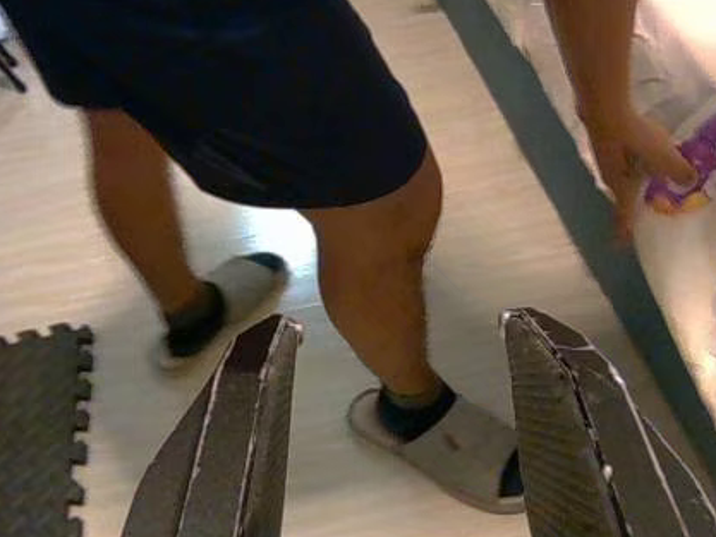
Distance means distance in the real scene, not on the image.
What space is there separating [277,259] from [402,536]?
471 mm

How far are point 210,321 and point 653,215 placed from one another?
610 mm

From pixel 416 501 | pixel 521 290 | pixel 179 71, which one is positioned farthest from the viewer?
pixel 521 290

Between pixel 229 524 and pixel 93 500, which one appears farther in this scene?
pixel 93 500

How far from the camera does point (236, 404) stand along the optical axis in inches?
3.30

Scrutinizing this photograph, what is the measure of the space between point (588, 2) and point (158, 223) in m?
0.567

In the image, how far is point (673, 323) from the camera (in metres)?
0.663

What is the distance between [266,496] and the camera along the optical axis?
0.264ft

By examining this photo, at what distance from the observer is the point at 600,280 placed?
106.6 cm

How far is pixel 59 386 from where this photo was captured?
1.005m

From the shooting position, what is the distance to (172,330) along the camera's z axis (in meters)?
1.005

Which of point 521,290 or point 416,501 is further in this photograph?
point 521,290

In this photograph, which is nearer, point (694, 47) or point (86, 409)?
point (694, 47)

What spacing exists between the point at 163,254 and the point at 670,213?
0.598m

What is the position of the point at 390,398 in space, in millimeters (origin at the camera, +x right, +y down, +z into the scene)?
(41, 164, 888)

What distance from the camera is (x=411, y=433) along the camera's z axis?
35.24 inches

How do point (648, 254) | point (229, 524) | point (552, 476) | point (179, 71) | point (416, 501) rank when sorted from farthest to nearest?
point (416, 501) → point (648, 254) → point (179, 71) → point (552, 476) → point (229, 524)

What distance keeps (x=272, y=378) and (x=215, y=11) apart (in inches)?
15.10

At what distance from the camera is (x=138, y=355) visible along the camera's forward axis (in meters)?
1.030

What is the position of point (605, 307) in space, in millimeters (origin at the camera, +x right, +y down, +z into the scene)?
(361, 58, 1033)

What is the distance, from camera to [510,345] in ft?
0.373

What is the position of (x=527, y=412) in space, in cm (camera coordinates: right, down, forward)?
(2.5, 2.1, 10.2)

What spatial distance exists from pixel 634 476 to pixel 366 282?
58.1cm
